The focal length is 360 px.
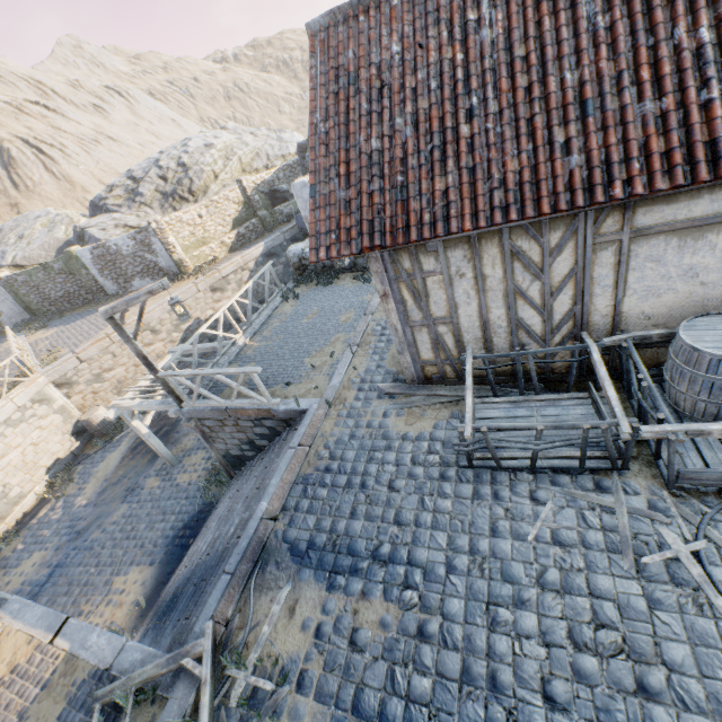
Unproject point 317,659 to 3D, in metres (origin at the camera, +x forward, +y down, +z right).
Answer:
(4.12, 3.40, -0.50)

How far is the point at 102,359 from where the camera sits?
16234 mm

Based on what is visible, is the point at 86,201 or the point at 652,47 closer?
the point at 652,47

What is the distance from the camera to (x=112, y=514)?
11.9m

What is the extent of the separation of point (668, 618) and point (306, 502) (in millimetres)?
4526

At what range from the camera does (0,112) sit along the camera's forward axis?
4809cm

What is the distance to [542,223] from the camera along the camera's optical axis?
15.4ft

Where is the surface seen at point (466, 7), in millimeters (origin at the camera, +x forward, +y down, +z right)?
(5152, -5048, 1505)

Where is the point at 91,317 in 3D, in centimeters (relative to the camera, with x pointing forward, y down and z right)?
(1992, -240, -1485)

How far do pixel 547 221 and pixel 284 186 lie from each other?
23.0 meters

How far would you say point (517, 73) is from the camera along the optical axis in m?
4.74

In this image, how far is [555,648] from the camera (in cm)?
357

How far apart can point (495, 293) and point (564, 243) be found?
3.64ft

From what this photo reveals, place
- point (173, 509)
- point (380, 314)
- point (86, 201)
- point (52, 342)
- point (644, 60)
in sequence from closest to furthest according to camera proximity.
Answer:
point (644, 60) → point (380, 314) → point (173, 509) → point (52, 342) → point (86, 201)

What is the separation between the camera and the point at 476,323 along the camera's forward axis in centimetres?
592

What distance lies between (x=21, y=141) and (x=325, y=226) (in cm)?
6310

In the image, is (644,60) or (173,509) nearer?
(644,60)

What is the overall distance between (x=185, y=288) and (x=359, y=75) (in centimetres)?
1511

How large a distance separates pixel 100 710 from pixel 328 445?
440 centimetres

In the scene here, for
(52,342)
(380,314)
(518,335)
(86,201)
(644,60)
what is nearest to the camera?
(644,60)

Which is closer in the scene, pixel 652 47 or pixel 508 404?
pixel 652 47

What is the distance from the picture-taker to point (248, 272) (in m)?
20.3

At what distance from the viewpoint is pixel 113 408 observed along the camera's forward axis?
11.2 meters
